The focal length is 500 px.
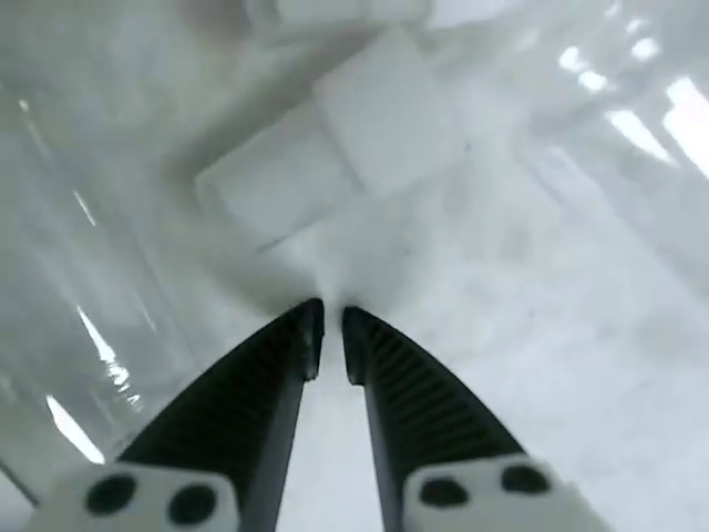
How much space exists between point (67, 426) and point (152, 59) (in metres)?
0.112

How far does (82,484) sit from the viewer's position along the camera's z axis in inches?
2.89

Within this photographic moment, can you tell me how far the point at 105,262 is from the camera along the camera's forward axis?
0.122 m

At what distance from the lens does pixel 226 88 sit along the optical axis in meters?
0.101

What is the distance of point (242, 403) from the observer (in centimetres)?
9.7

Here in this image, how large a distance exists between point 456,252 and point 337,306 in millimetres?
33

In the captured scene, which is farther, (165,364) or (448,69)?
(165,364)

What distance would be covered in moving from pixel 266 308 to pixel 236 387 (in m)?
0.030

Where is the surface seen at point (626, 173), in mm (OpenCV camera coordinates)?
(55, -20, 106)

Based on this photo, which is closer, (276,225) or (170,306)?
(276,225)

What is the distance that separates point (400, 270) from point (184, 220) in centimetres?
5.2

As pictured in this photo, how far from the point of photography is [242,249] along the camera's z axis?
0.392 feet

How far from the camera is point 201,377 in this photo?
10.3 centimetres

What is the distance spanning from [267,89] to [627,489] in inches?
5.87

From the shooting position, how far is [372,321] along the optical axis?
12.1 centimetres

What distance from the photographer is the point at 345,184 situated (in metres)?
0.083

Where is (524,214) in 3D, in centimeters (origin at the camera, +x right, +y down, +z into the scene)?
(3.5, -1.2, 11.2)

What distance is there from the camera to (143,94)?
0.102 meters

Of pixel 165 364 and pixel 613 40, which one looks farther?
pixel 165 364

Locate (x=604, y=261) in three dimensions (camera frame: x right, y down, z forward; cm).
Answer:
(5.5, -0.1, 11.6)

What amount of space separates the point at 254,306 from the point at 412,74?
7.4cm
